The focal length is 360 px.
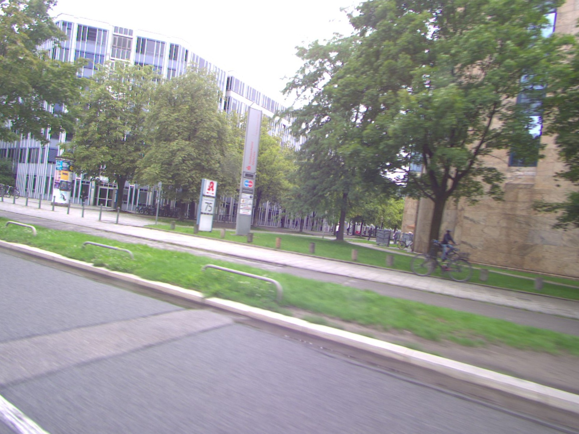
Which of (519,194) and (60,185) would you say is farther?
(60,185)

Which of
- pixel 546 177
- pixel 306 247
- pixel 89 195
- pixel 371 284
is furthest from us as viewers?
pixel 89 195

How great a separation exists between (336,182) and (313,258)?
9235mm

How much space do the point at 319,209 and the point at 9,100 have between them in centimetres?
1646

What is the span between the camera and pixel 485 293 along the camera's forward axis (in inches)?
384

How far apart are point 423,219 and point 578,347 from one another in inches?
826

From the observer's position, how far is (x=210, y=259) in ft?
31.2

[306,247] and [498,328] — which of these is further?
[306,247]

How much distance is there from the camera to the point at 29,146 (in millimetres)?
48491

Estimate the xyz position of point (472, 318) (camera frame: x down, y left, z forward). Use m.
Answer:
(1.79, -3.35, 6.54)

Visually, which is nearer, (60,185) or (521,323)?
(521,323)

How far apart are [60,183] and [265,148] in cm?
1872

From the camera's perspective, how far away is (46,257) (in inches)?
323

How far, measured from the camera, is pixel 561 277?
65.0 feet

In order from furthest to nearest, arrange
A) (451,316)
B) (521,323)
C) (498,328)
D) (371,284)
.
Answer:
(371,284) → (521,323) → (451,316) → (498,328)

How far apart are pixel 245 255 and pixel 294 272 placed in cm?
273

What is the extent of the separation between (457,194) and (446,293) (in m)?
8.40

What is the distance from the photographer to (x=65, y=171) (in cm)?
3071

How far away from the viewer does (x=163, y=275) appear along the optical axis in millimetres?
7031

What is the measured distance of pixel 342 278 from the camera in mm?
9569

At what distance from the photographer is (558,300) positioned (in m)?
10.1

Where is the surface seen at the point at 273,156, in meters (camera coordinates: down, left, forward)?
(-5.74, 1.63, 35.62)

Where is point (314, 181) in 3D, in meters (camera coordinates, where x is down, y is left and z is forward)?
(-2.20, -1.58, 23.14)
